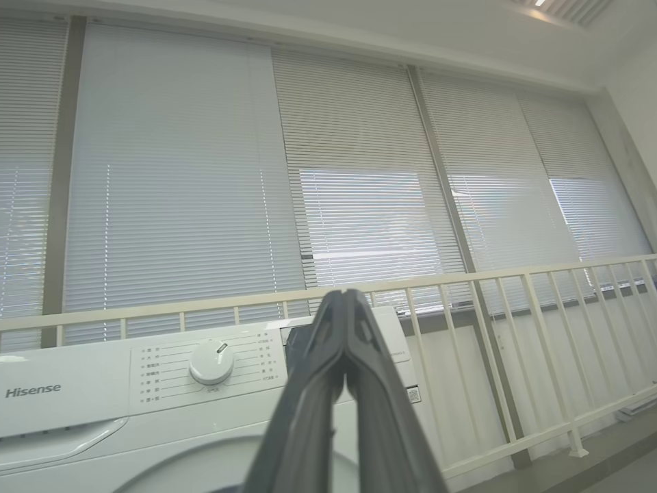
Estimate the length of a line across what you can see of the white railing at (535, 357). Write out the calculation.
True size ≈ 76.2 cm
Endpoints: (524, 267), (546, 440)
Size in pixels = √((546 − 524)² + (440 − 267)²) = 174 px
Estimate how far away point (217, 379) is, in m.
0.411
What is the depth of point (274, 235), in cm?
139.8
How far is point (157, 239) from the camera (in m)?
1.241
